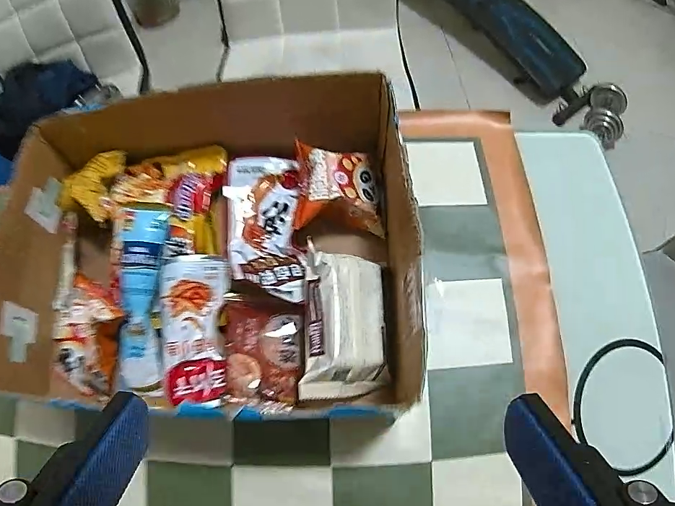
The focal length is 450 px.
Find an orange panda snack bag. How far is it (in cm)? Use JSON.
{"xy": [338, 182], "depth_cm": 35.2}
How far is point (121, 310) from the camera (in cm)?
32.9
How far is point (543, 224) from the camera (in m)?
0.39
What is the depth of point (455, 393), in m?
0.34
